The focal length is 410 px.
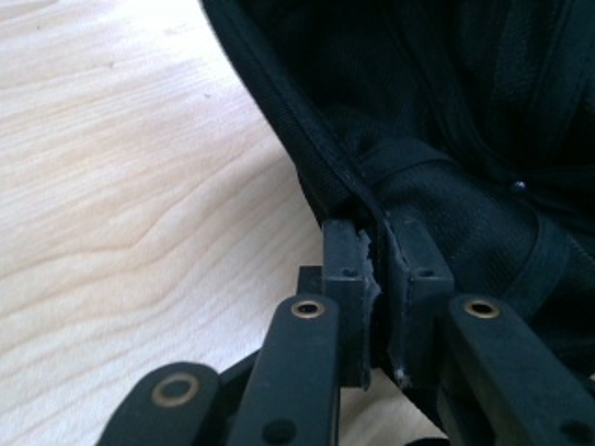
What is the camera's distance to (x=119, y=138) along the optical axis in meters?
0.175

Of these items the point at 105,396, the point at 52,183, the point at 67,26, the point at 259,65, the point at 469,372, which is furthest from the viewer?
the point at 67,26

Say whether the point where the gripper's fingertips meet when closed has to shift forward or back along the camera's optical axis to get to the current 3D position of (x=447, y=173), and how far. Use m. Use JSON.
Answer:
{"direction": "forward", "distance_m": 0.023}

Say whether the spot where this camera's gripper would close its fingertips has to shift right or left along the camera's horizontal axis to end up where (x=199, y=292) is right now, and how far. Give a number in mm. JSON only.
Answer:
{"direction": "left", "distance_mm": 51}

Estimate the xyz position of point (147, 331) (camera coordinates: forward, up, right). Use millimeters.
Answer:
(133, -35, -48)

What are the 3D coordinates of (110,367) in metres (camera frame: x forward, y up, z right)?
(0.126, -0.044, -0.056)

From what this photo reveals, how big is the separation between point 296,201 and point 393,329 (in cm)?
8.9

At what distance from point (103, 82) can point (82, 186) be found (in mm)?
61

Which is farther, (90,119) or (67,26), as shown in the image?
(67,26)

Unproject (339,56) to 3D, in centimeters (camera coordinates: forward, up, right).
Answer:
(15.9, 6.6, 1.7)

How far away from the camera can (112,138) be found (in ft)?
0.575

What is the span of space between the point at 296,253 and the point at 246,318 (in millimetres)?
30

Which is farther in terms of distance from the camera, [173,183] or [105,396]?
[173,183]

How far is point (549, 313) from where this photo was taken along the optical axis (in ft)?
0.390

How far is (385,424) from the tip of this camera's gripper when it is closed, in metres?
0.055

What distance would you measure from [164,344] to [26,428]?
0.040m

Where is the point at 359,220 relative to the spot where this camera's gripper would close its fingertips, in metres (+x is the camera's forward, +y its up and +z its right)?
(-0.016, 0.008, -0.003)

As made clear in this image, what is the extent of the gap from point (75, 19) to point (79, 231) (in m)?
0.133

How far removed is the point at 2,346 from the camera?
0.420ft

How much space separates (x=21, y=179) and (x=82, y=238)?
0.126 ft

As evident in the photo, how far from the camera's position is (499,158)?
0.525ft

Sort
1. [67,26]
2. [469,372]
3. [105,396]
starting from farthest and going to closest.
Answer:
[67,26] → [105,396] → [469,372]

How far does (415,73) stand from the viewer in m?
0.162

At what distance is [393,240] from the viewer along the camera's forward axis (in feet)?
0.281

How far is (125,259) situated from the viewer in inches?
5.73

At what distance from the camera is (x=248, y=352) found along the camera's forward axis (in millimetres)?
131
